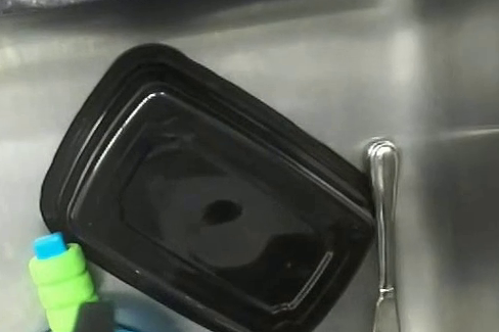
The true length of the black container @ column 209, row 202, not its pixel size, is 206 millimeters.
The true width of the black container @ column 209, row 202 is 144 millimeters.
